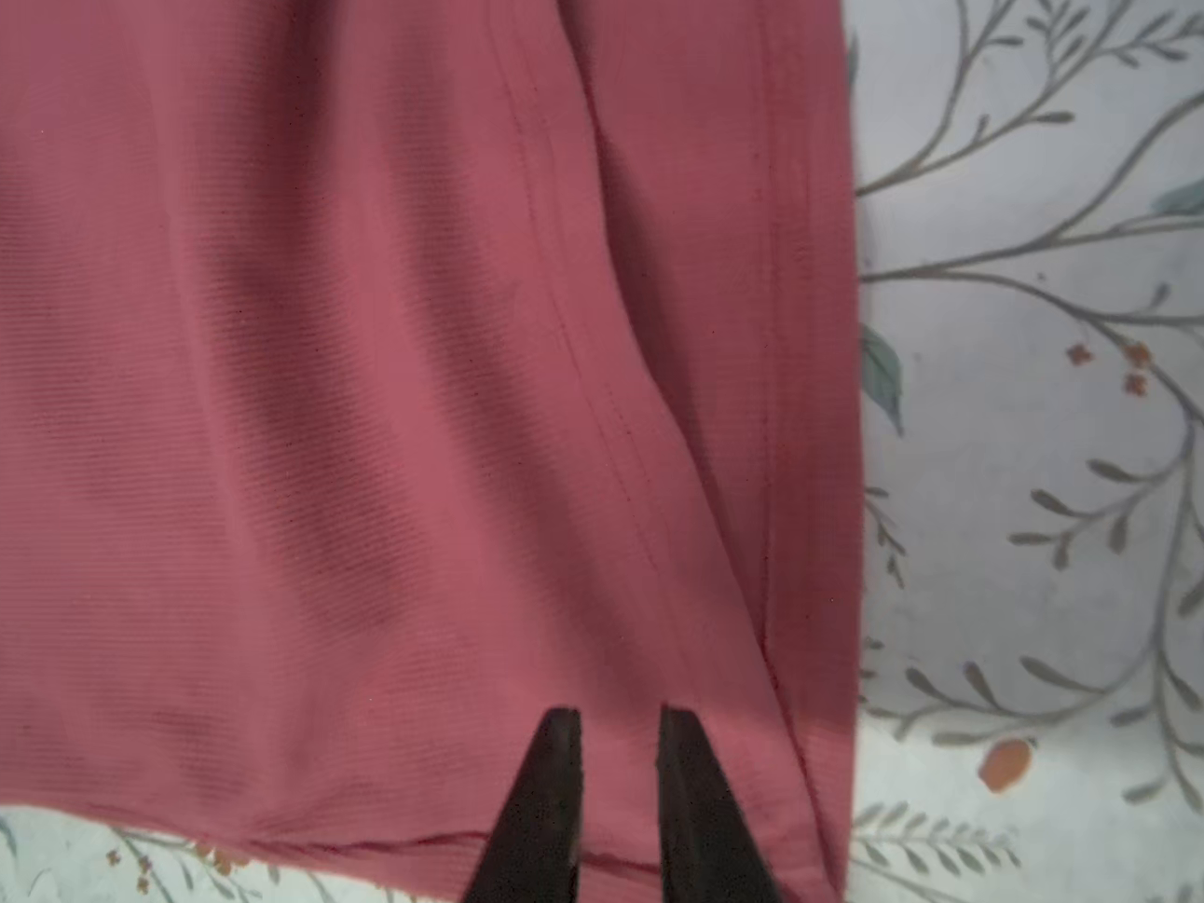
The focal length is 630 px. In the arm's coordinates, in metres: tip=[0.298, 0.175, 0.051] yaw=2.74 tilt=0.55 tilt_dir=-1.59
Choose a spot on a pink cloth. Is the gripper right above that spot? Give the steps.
Pink cloth: at (294, 297)
Going straight down, the gripper lands at: (653, 659)
Gap right in the image ~ -0.074 m
Gap up in the image ~ 0.070 m
Image right, in the arm's axes = (cos(yaw), sin(yaw)) = (cos(2.74), sin(2.74)) = (-0.920, 0.391)
Image up, in the arm's axes = (-sin(yaw), cos(yaw)) = (-0.391, -0.920)
Move = gap right * image right + gap up * image up = -0.074 * (-0.920, 0.391) + 0.070 * (-0.391, -0.920) = (0.041, -0.093) m
Target = tip + move = (0.298, 0.175) + (0.041, -0.093) = (0.339, 0.082) m
Length of the move = sqrt(0.041**2 + (-0.093)**2) = 0.102 m
Lined up (within 0.02 m)? 0.102 >= 0.02, so no
